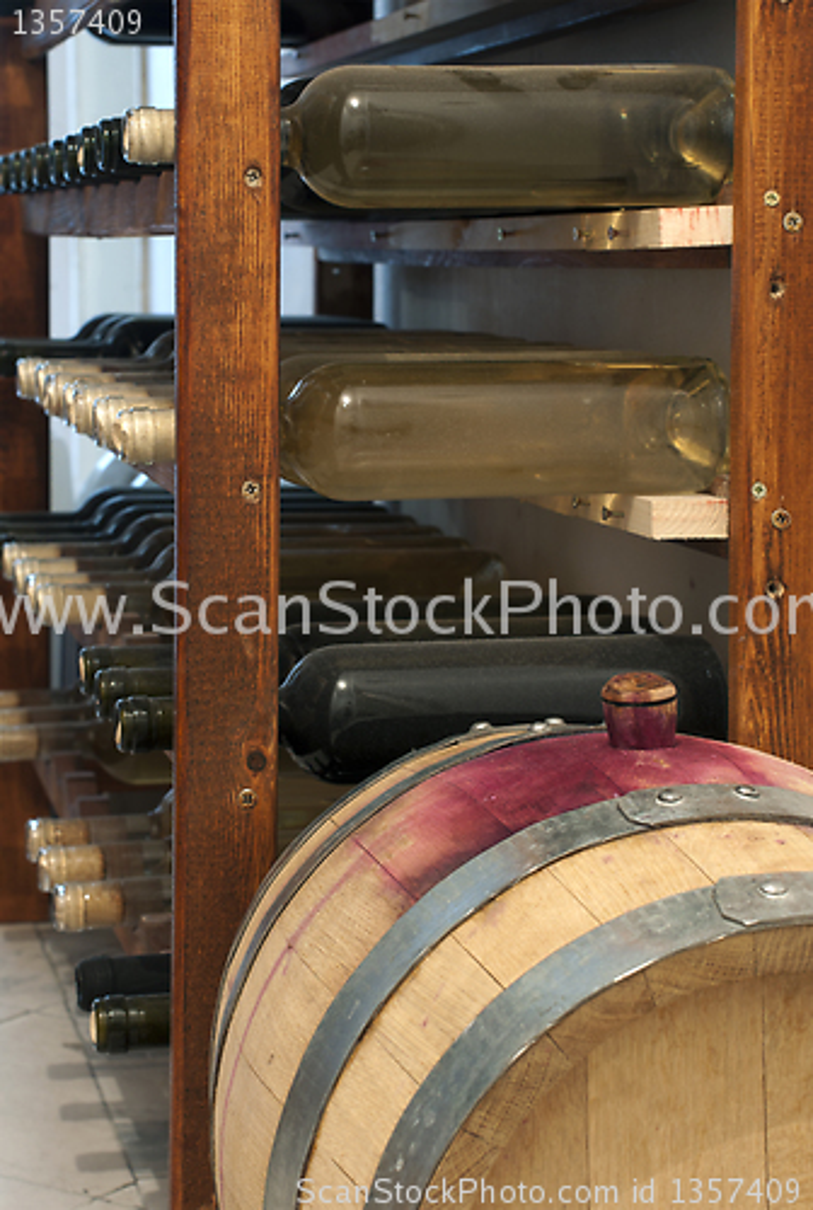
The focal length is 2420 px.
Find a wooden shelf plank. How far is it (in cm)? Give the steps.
Position in the image: (531, 238)
Opposite edges: (284, 238), (729, 238)
Apparent size = 729 - 284 = 445 px
True size ≈ 23.6 cm
Distance = focal length · true size / apparent size = 2420 · 23.6 / 445 = 128.3 cm
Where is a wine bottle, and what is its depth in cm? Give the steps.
Position in the image: (451, 693)
Opposite edges: (117, 732), (717, 664)
Apparent size = √((717 - 117)² + (732 - 664)²) = 604 px
True size ≈ 30.0 cm
Distance = focal length · true size / apparent size = 2420 · 30.0 / 604 = 120.2 cm
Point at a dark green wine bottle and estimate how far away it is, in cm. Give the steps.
Position in the image: (122, 976)
Opposite edges: (76, 983), (170, 969)
Apparent size = √((170 - 76)² + (983 - 969)²) = 95 px
True size ≈ 5.3 cm
Distance = focal length · true size / apparent size = 2420 · 5.3 / 95 = 135.0 cm
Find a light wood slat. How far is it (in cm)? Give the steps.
Position in the image: (647, 514)
Opposite edges: (526, 502), (727, 521)
Apparent size = √((727 - 526)² + (521 - 502)²) = 202 px
True size ≈ 9.9 cm
Distance = focal length · true size / apparent size = 2420 · 9.9 / 202 = 118.6 cm
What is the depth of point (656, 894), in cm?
95.3
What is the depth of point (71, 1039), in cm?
162.2
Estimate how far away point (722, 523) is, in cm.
119.3
